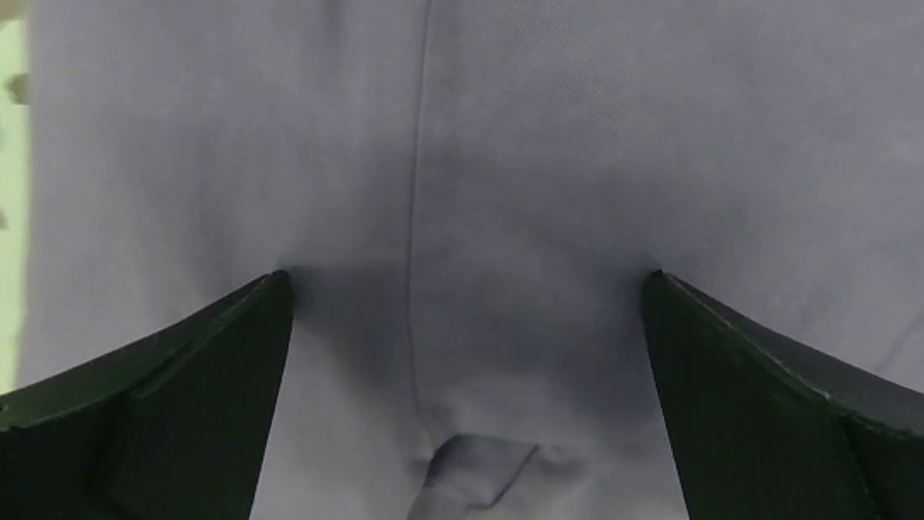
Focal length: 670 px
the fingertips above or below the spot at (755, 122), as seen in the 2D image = below
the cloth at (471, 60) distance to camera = 5.6 inches
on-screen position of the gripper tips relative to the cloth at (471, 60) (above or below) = below
